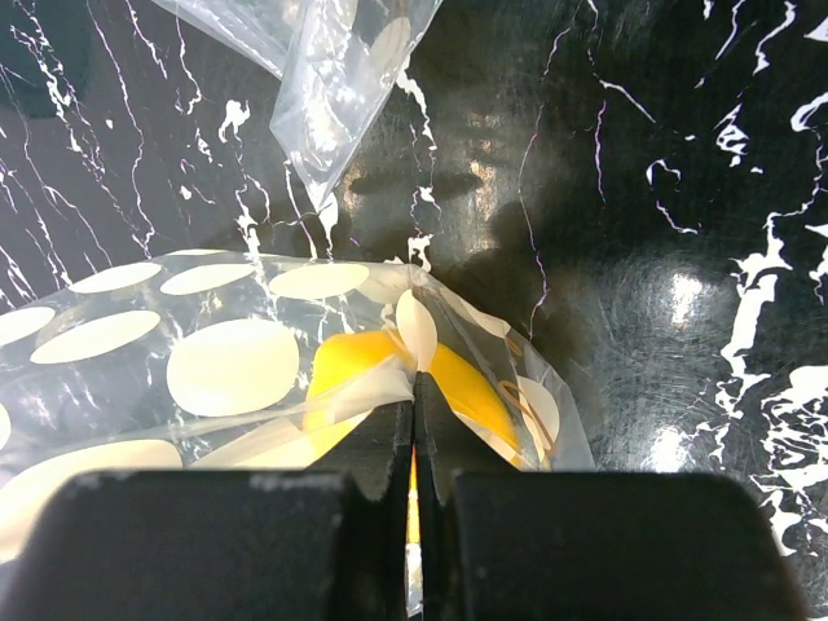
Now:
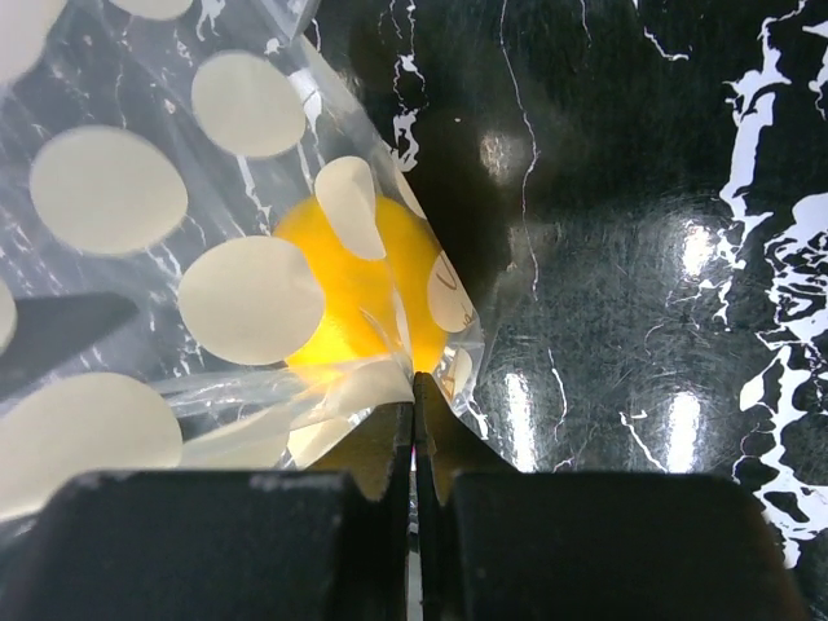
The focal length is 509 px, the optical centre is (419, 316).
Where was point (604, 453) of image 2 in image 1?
hidden
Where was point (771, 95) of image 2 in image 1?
[774, 276]
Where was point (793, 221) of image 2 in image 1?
[790, 385]
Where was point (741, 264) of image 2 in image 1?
[739, 414]
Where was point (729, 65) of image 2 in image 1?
[735, 244]
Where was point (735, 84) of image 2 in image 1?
[740, 262]
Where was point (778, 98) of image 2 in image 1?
[780, 280]
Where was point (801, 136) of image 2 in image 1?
[800, 315]
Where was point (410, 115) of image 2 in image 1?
[425, 239]
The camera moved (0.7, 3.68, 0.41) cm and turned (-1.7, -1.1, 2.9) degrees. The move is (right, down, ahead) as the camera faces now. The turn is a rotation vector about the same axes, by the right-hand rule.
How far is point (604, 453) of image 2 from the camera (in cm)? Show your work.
Match in image 1: hidden, so can't triangulate
Depth by eye: about 22.0 cm
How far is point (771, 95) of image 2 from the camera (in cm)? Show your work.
Match in image 1: (774, 276)
Lens distortion: small
Corrected for the turn = (774, 276) rotated by (1.7, 1.1, -2.9) degrees = (787, 242)
Disparity in y = 242 - 95 = 147 px
Pixels from centre = 242 - 316 = -74 px
Depth = (focal length * move down - pixels from centre * move ahead) / disparity = (509 * 3.68 - (-74) * 0.41) / 147 = (1873.12 - (-30.34)) / 147 = 1903.46 / 147 = 12.9 cm
